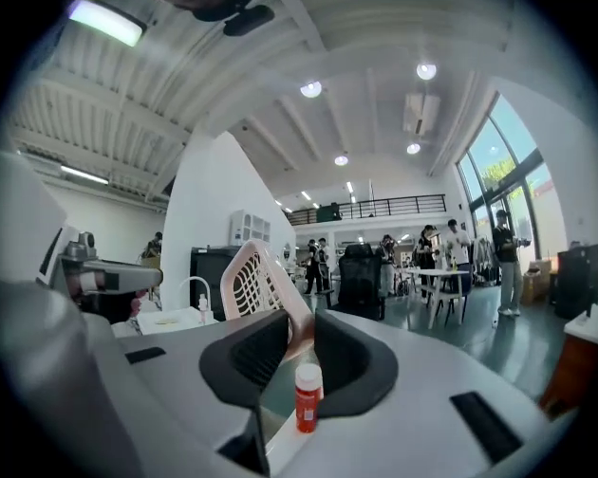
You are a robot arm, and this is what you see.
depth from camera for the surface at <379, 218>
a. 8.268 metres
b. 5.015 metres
b
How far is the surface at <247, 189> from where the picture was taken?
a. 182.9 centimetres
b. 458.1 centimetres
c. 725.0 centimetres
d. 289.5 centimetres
d
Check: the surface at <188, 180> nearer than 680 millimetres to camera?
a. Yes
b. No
b
